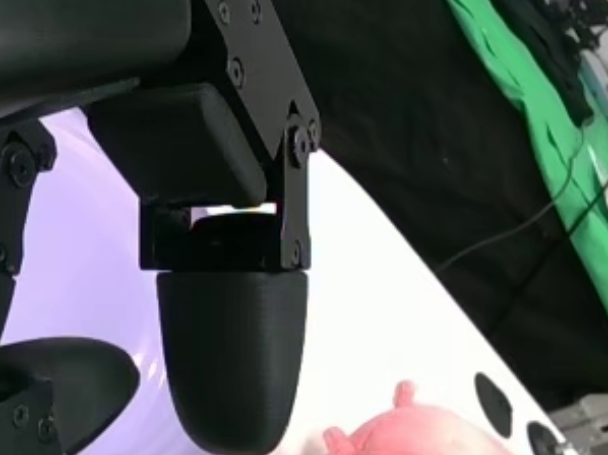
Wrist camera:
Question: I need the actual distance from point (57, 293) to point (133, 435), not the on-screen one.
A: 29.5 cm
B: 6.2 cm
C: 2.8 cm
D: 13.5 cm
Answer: B

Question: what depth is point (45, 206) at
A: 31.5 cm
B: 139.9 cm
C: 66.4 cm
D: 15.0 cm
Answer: A

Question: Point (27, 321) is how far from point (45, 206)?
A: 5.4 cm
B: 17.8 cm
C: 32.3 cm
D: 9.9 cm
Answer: A

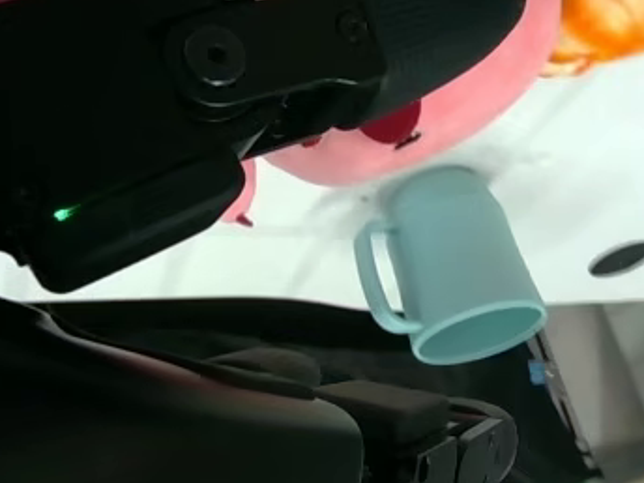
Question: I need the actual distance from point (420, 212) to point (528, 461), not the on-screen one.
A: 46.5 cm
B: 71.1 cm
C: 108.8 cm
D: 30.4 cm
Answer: B

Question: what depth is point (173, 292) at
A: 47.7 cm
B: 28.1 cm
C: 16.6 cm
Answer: A

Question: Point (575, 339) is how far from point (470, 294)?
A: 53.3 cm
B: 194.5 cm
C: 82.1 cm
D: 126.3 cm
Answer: B

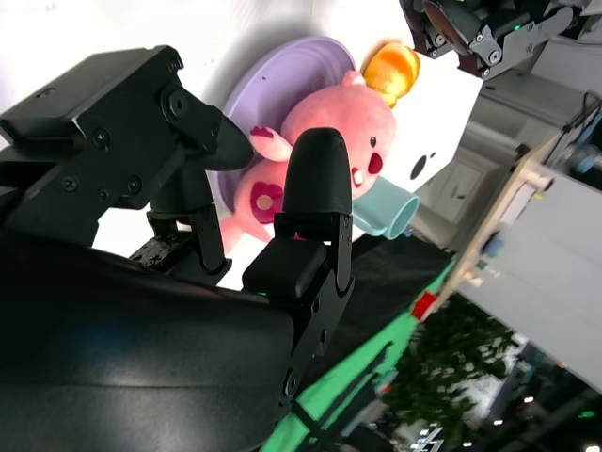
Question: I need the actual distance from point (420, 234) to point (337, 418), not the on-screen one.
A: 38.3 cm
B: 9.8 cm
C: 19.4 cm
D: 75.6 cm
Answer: D

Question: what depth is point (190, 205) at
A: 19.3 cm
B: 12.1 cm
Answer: B

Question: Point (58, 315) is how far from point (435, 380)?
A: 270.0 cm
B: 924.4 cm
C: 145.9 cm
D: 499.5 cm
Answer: D

